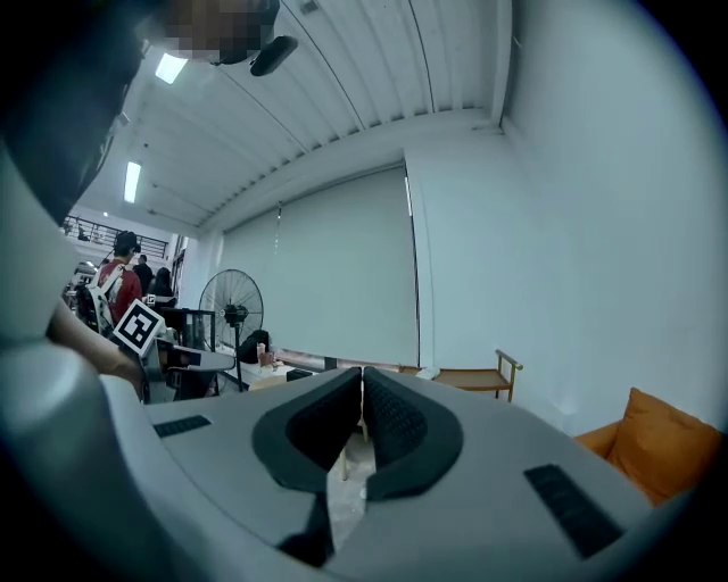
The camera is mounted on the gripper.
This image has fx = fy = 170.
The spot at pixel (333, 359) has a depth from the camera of 167.3 centimetres.
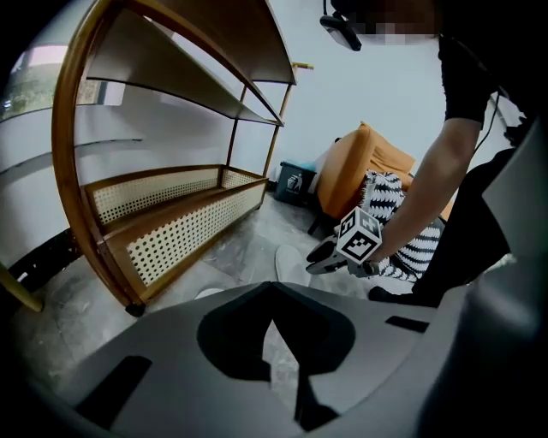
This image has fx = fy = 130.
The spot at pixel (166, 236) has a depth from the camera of 19.1 centimetres.
